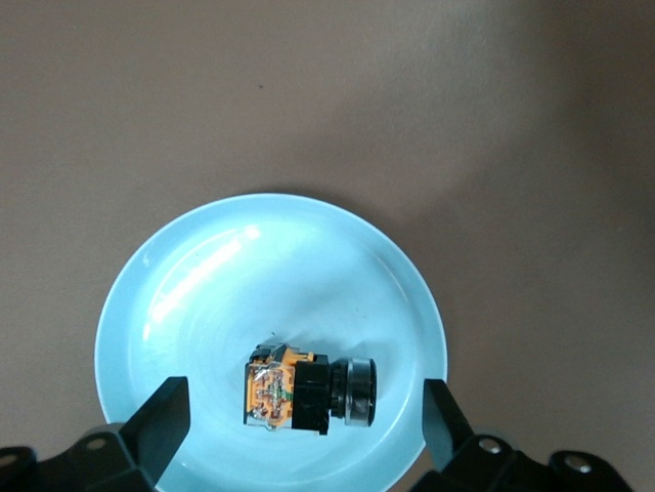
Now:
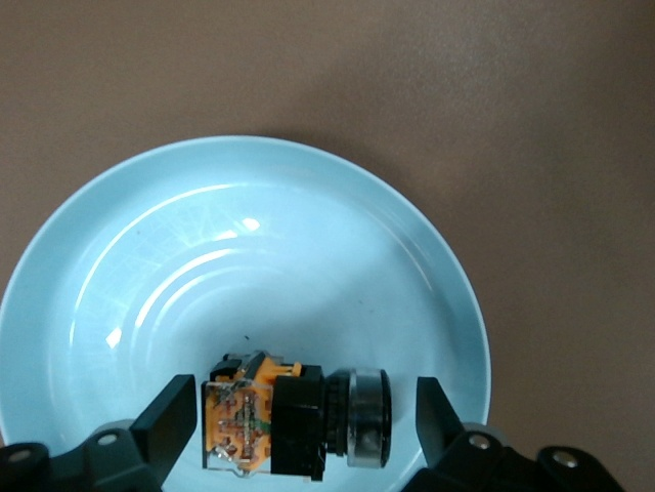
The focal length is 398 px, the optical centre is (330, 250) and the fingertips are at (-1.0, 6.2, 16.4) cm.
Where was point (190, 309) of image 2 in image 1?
[232, 311]
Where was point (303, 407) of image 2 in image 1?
[315, 383]
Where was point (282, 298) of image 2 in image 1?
[299, 305]
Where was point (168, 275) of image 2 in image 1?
[217, 287]
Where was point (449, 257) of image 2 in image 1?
[420, 280]
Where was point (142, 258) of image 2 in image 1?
[198, 275]
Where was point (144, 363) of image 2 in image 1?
[196, 350]
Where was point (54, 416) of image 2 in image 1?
[131, 386]
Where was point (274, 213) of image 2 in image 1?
[295, 244]
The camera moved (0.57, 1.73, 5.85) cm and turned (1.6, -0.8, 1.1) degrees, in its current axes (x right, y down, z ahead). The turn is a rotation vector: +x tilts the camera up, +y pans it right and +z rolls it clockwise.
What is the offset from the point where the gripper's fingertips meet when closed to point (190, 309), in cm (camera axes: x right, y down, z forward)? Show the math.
Same point in image 1: (232, 311)
Lens distortion: small
With the camera's turn undone = (232, 311) rotated by (-1.6, 0.8, -1.1) degrees = (239, 324)
Shift in x = 239 - 190 = 49 px
Pixels from centre = 239 - 330 = -91 px
Depth = (focal length * move right - pixels from centre * move ahead) / shift = (398 * 0.57 - (-91) * 5.85) / 49 = (226.86 - (-532.35)) / 49 = 759.21 / 49 = 15.5 cm
Right of the camera = (x - centre x) * depth / focal length = (190 - 330) * 15.5 / 398 = -5.5 cm
Down from the camera = (y - centre y) * depth / focal length = (309 - 250) * 15.5 / 398 = 2.3 cm
Offset = (right, down, depth) - fingertips = (-5.5, 2.3, 15.5) - (-1.0, 6.2, 16.4) = (-4.5, -3.9, -0.9) cm
If I closed now, would that point be between the fingertips? no
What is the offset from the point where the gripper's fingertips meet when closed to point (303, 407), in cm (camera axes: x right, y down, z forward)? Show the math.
Same point in image 1: (315, 383)
Lens distortion: small
With the camera's turn undone = (315, 383) rotated by (-1.6, 0.8, -1.1) degrees = (323, 396)
Shift in x = 323 - 303 = 20 px
Pixels from centre = 323 - 330 = -7 px
Depth = (focal length * move right - pixels from centre * move ahead) / shift = (398 * 0.57 - (-7) * 5.85) / 20 = (226.86 - (-40.95)) / 20 = 267.81 / 20 = 13.4 cm
Right of the camera = (x - centre x) * depth / focal length = (303 - 330) * 13.4 / 398 = -0.9 cm
Down from the camera = (y - centre y) * depth / focal length = (407 - 250) * 13.4 / 398 = 5.3 cm
Offset = (right, down, depth) - fingertips = (-0.9, 5.3, 13.4) - (-1.0, 6.2, 16.4) = (0.1, -0.9, -3.0) cm
If I closed now, would that point be between the fingertips? maybe
